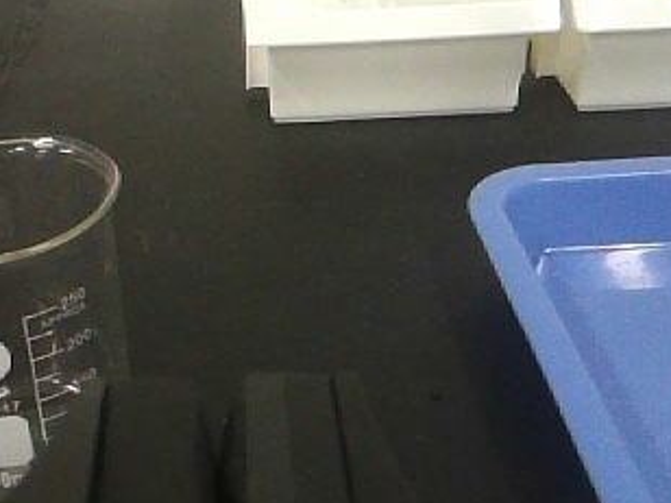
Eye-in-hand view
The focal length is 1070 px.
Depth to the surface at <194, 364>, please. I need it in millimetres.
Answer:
The z-distance from the camera to the surface at <194, 364> is 399 mm.
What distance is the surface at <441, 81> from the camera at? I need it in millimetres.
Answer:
Relative to the camera, the surface at <441, 81> sits at a depth of 562 mm.
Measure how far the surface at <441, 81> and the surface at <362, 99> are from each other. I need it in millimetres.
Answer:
Going straight from the surface at <441, 81> to the surface at <362, 99> covers 41 mm.
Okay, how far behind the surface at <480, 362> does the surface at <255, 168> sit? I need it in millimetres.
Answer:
In this image, the surface at <255, 168> is behind the surface at <480, 362> by roughly 128 mm.
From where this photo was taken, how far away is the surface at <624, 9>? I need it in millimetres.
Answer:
Along the camera's viewing axis, the surface at <624, 9> is 533 mm out.
